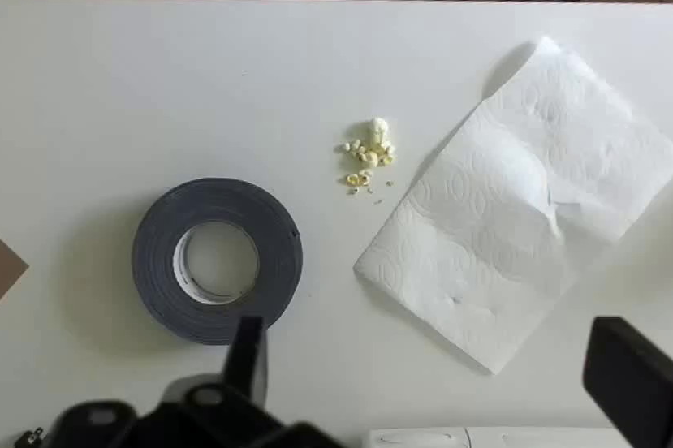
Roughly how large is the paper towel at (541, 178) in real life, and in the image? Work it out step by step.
Physical span: about 27.0 cm
Edges: (421, 317), (617, 93)
Apparent span = sqrt((617 - 421)^2 + (317 - 93)^2) = 298 px
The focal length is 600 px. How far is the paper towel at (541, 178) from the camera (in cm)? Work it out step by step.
Distance from the camera = focal length * physical span / apparent span = 600 * 27.0 / 298 = 54.4 cm
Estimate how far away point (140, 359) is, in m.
0.609
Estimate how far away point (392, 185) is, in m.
0.565
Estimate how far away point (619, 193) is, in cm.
54.9
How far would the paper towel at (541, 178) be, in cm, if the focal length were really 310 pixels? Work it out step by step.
Distance from the camera = focal length * physical span / apparent span = 310 * 27.0 / 298 = 28.1 cm
